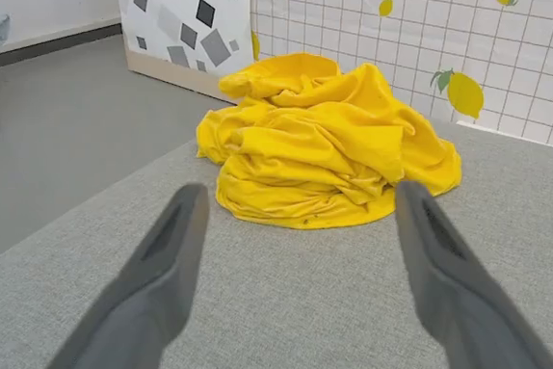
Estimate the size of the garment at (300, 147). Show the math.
Real size ~ 15.8 cm
Endpoints: (216, 180), (408, 106)
Size in the image = sqrt((408 - 216)**2 + (180 - 106)**2) = 206 px
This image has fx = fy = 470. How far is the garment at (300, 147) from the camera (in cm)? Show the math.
Depth = focal length * real size / size in the image = 470 * 15.8 / 206 = 36.0 cm
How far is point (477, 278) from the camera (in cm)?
7.9
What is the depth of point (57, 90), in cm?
150.7
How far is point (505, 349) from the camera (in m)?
0.066
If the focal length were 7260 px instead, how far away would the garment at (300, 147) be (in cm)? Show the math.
Depth = focal length * real size / size in the image = 7260 * 15.8 / 206 = 556.8 cm
